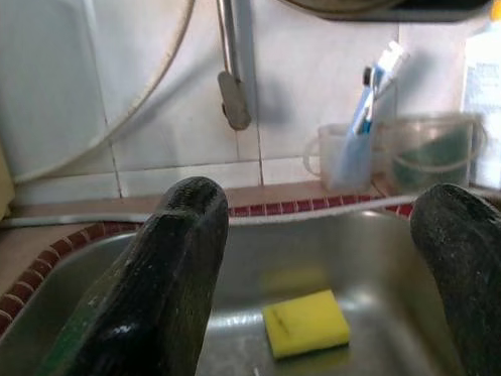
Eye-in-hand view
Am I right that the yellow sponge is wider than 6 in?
no

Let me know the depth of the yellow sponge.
I'd estimate 19.5 in.

